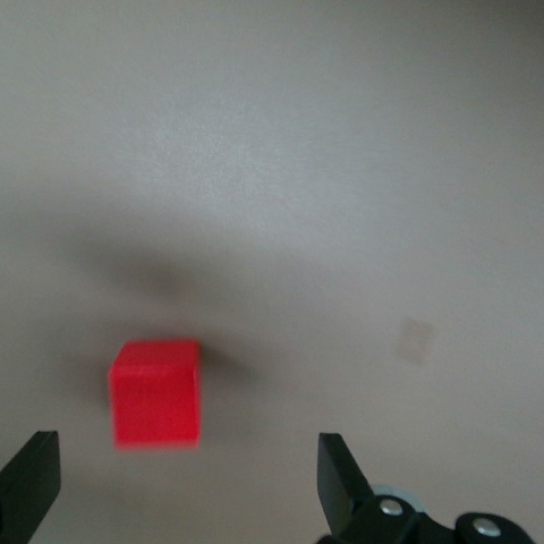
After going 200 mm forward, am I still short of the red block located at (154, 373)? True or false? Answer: false
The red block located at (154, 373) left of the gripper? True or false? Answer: true
